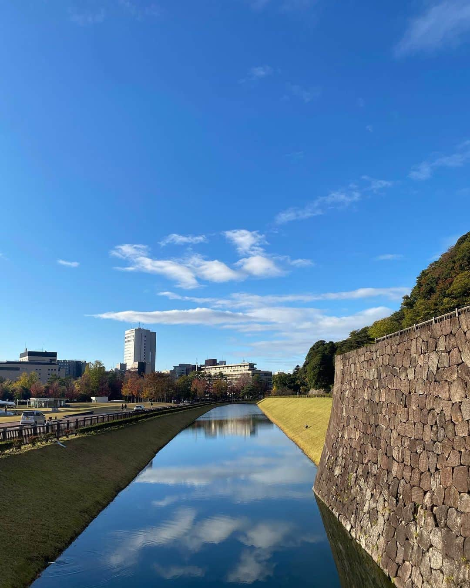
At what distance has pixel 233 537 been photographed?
18.9 meters

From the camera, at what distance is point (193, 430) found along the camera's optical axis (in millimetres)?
65062

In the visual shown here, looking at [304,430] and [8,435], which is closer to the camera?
[8,435]

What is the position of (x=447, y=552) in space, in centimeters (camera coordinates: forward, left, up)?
(1054, -534, -649)

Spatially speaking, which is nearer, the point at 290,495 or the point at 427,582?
the point at 427,582

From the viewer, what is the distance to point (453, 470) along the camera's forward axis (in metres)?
11.1

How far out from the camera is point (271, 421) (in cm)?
7788

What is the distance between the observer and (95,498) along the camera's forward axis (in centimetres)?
2303

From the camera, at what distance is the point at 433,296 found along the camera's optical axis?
63.6 meters

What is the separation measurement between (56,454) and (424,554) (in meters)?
20.8

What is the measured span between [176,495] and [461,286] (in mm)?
46008

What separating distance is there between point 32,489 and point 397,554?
50.4 feet

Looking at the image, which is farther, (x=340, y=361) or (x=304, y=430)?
(x=304, y=430)

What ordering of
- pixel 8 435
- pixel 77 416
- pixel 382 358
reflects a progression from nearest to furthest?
1. pixel 382 358
2. pixel 8 435
3. pixel 77 416

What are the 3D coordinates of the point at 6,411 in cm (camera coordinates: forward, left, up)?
(6869, 3735, -1919)

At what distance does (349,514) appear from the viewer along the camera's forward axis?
17688mm

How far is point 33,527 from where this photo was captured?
16.1 metres

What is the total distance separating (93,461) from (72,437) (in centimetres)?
356

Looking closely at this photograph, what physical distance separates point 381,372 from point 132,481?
21.3 m

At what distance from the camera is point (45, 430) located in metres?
28.7

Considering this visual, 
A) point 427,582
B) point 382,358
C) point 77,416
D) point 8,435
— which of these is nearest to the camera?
point 427,582

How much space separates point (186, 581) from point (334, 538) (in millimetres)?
6907

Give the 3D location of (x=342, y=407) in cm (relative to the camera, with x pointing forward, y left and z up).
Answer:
(2375, -607, -644)
